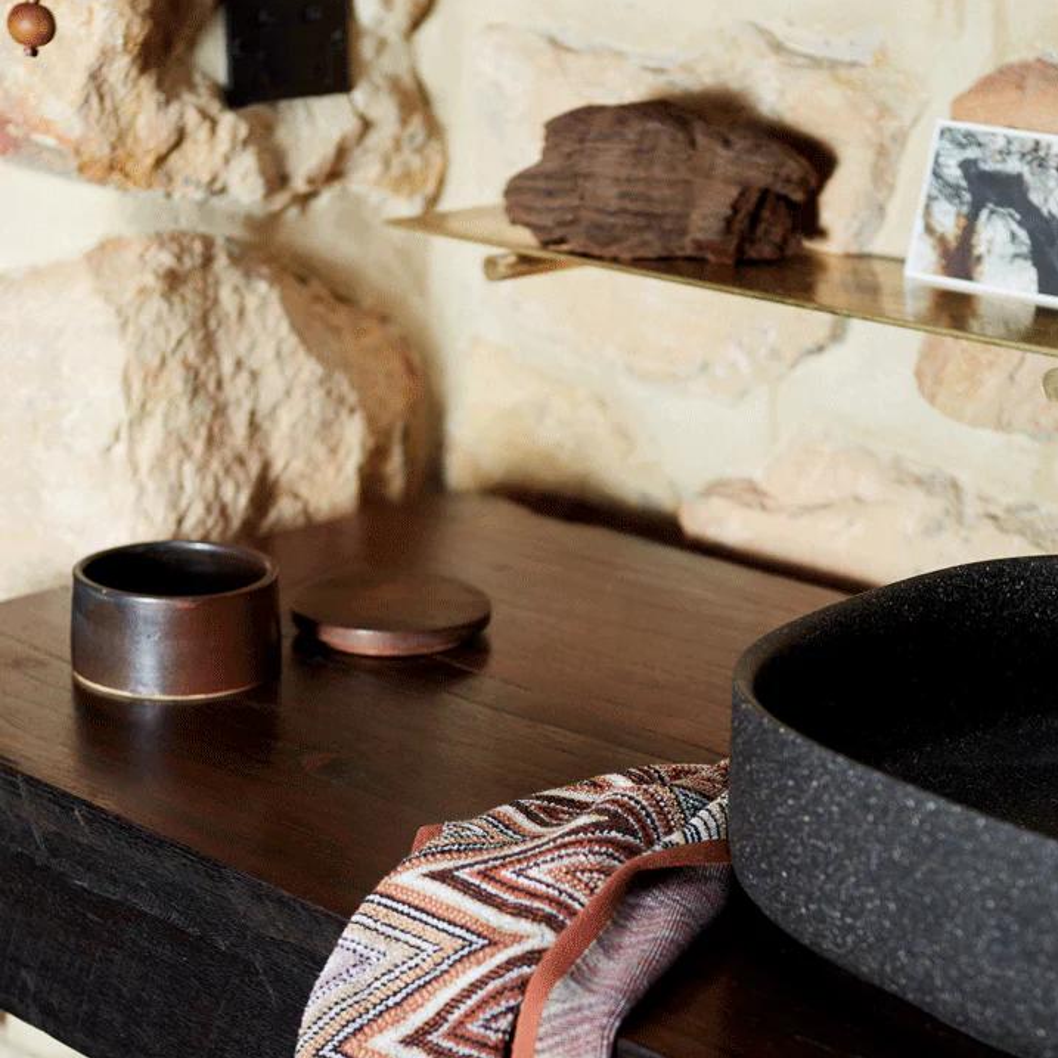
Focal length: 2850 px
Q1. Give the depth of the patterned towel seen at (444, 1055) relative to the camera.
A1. ~1.27 metres.

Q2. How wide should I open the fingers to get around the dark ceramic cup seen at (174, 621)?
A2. ~0.11 metres.

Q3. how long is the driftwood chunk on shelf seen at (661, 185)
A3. ~0.18 metres.

